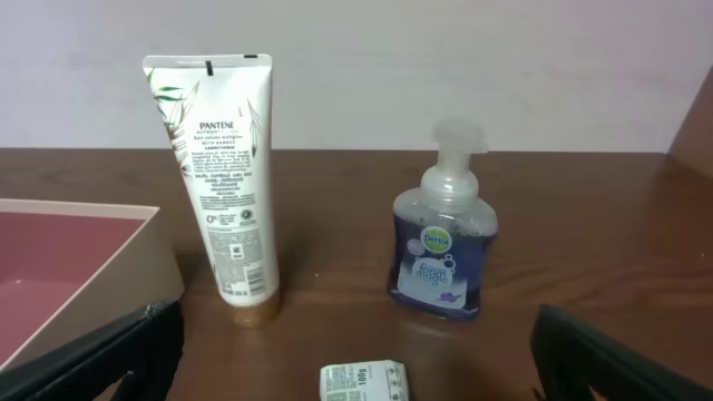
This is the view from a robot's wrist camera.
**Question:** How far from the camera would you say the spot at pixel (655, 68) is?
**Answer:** approximately 53.6 cm

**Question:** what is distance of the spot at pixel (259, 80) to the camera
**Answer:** approximately 22.1 cm

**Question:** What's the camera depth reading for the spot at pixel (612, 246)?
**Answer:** approximately 39.9 cm

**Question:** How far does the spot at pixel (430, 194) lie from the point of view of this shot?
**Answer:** approximately 27.3 cm

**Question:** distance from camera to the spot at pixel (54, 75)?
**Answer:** approximately 54.3 cm

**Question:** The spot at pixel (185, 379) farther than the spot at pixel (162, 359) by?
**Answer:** approximately 17.5 cm

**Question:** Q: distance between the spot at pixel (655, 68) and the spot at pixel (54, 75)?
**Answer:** approximately 90.6 cm

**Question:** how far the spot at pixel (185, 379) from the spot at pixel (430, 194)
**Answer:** approximately 22.5 cm

